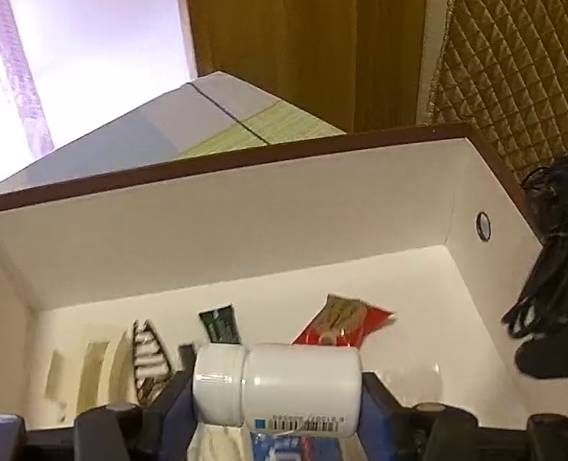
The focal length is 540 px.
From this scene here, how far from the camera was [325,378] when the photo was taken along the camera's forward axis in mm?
139

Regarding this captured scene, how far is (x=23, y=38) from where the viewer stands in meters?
1.175

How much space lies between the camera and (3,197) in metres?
0.319

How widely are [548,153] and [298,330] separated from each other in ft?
2.011

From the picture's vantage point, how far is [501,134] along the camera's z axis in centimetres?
83.8

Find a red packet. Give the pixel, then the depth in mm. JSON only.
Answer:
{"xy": [340, 324], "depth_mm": 342}

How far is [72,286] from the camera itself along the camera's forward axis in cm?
38.1

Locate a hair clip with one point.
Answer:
(148, 371)

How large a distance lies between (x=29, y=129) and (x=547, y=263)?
1.455 metres

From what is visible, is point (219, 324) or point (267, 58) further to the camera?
point (267, 58)

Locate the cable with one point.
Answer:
(550, 255)

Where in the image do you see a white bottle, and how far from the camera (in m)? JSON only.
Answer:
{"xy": [290, 386], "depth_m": 0.138}

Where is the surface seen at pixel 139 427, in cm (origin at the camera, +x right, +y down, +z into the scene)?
(-3.1, 4.2, 10.7)

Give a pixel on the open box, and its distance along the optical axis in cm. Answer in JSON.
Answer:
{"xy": [217, 168], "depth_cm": 33.3}

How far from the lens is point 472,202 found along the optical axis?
35.9 centimetres

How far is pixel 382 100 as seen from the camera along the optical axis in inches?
38.02

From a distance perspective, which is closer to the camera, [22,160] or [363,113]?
[363,113]

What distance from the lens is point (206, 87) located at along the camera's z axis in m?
0.627

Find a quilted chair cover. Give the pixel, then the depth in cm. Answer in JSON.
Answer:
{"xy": [565, 31], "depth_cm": 67.8}

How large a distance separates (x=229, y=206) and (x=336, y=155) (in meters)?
0.077

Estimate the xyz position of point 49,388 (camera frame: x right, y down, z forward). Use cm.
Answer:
(-16.5, 11.0, 34.3)

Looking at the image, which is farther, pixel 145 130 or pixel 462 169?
pixel 145 130

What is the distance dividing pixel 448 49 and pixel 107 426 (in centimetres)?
87.6
